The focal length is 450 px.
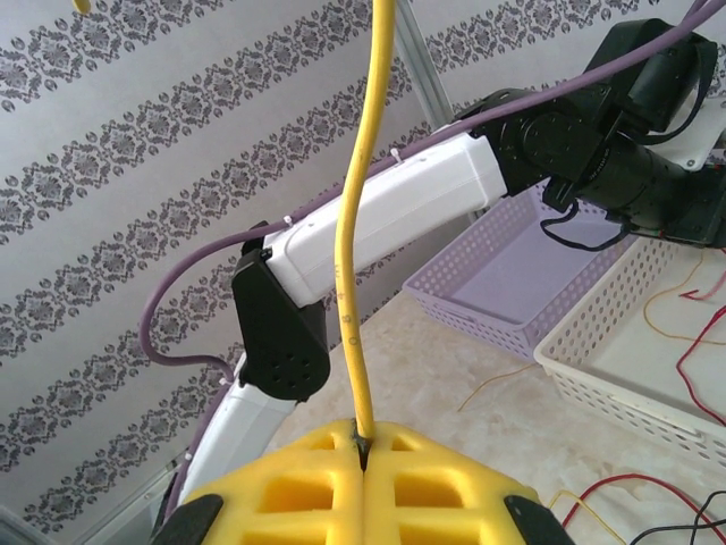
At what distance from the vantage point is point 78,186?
0.643 metres

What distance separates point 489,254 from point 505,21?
1.246 ft

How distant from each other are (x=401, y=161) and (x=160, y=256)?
522mm

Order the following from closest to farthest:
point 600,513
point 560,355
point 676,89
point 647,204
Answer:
1. point 676,89
2. point 647,204
3. point 600,513
4. point 560,355

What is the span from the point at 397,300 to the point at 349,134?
0.327 metres

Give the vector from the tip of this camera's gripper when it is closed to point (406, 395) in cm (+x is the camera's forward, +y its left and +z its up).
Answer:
(54.7, -6.2, -13.4)

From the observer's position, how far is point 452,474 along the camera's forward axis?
0.070 metres

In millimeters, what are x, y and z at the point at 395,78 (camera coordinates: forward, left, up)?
(863, -62, 385)

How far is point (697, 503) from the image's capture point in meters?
0.372

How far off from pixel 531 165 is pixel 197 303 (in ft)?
2.009

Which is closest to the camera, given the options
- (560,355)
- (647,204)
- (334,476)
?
(334,476)

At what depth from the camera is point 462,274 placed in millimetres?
787

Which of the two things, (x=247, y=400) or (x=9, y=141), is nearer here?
(x=247, y=400)

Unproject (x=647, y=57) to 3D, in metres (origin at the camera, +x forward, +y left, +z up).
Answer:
(0.294, -0.189, 0.147)

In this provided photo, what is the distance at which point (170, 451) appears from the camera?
2.561ft

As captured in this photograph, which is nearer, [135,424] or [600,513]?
[600,513]

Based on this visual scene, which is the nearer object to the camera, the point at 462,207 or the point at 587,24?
the point at 462,207

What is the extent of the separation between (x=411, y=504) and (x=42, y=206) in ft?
2.407

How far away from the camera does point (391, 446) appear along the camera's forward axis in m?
0.081

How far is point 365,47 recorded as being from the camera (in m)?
0.823

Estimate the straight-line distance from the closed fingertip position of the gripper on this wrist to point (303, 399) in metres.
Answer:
0.285

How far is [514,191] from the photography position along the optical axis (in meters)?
0.320

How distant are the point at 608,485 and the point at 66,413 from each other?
746 mm

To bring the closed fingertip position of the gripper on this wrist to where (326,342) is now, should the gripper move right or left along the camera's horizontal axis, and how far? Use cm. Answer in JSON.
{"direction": "left", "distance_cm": 3.1}

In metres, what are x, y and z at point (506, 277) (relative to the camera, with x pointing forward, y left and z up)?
(0.748, -0.240, 0.000)

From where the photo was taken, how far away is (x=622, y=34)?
315mm

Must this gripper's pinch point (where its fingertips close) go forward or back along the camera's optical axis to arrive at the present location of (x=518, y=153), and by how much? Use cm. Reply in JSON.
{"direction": "forward", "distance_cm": 21.5}
